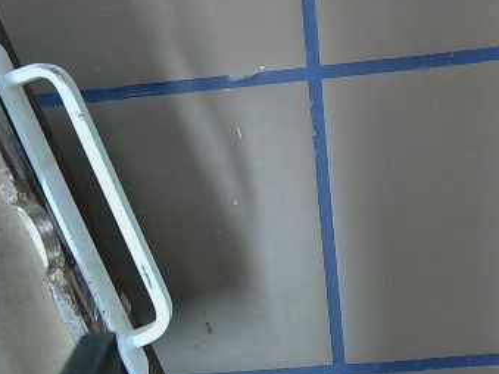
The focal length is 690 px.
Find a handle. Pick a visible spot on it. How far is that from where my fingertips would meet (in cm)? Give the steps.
Where the fingertips would meet: pixel (326, 345), depth ~ 15.9 cm
Handle: pixel (11, 78), depth ~ 36.2 cm
Ahead = object depth - fingertip depth = 36.2 - 15.9 = 20.3 cm
Right of the fingertips ~ -15.1 cm
Down from the fingertips ~ -9.1 cm
Total distance = sqrt(ahead**2 + right**2 + down**2) = sqrt(20.3**2 + (-15.1)**2 + (-9.1)**2) = 26.9 cm
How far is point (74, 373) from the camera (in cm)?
12.7
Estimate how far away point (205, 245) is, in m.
0.538
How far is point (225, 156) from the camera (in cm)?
52.4
